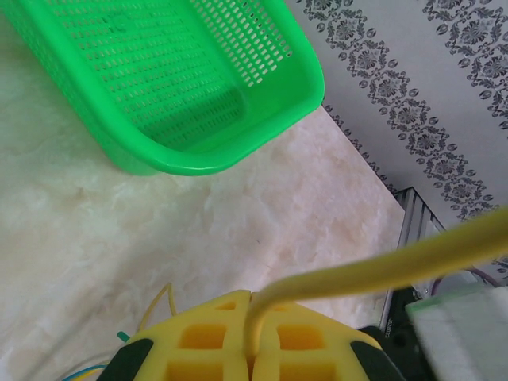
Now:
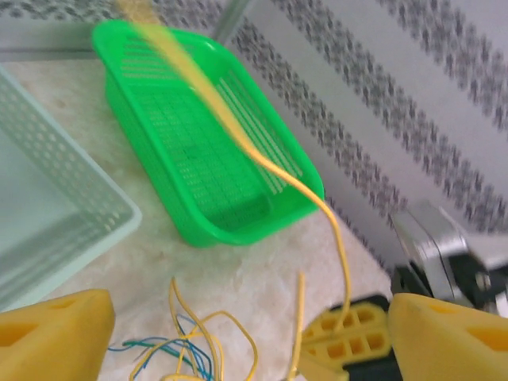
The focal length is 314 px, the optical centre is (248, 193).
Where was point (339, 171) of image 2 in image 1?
[332, 54]
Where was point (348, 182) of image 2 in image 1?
[343, 68]
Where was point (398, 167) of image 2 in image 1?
[414, 45]
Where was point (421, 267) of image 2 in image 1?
moved
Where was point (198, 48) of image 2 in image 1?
out of view
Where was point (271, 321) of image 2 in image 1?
[256, 266]
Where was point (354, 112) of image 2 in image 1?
out of view
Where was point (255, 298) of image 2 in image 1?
[234, 237]
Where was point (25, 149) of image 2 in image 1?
out of view
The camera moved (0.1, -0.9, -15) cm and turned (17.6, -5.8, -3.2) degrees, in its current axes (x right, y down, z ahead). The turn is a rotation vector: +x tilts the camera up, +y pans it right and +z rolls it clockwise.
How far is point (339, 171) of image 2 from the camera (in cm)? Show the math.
Match in image 1: (332, 54)
Lens distortion: small
With the camera's turn undone = (332, 54) rotated by (-17.6, 5.8, 3.2) degrees = (364, 161)
Parallax in x = 364 - 339 = 25 px
Pixels from centre = 364 - 248 = 116 px
Depth = (focal length × move right - pixels from centre × move ahead) / parallax = (314 × 0.1 - 116 × (-15)) / 25 = (31.4 - (-1740)) / 25 = 1771.4 / 25 = 70.9 cm
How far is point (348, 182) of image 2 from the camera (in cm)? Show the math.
Match in image 1: (343, 68)
Lens distortion: small
With the camera's turn undone = (343, 68) rotated by (-17.6, 5.8, 3.2) degrees = (375, 174)
Parallax in x = 375 - 348 = 27 px
Pixels from centre = 375 - 248 = 127 px
Depth = (focal length × move right - pixels from centre × move ahead) / parallax = (314 × 0.1 - 127 × (-15)) / 27 = (31.4 - (-1905)) / 27 = 1936.4 / 27 = 71.7 cm
